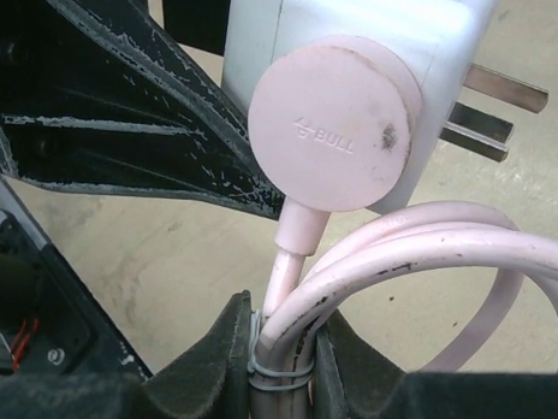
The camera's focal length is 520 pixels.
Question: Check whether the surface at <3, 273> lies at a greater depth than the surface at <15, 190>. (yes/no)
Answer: no

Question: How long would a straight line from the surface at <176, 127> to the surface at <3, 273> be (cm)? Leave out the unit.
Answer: 37.1

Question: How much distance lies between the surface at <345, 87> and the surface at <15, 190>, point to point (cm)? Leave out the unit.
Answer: 55.9

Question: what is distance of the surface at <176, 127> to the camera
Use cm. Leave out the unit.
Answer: 13.4

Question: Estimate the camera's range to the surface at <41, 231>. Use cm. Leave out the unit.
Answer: 52.2

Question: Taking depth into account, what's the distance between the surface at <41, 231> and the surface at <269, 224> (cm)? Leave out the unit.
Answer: 26.0

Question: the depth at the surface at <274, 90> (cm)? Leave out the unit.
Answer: 10.5

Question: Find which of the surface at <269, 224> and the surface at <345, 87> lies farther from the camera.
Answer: surface at <269, 224>

